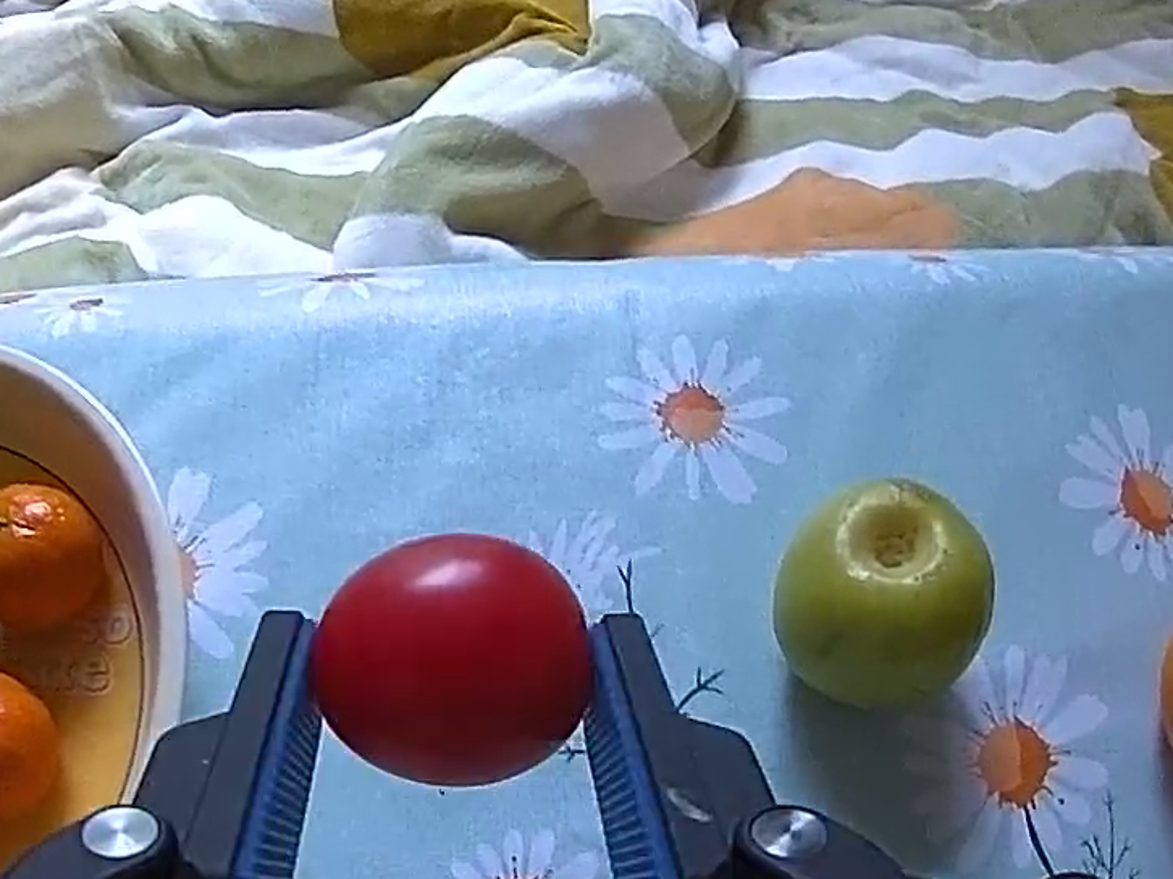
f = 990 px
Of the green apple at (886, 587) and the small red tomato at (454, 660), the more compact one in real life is the small red tomato.
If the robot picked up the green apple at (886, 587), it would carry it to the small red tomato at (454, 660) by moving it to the left in the frame.
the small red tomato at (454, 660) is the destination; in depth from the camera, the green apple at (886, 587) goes closer
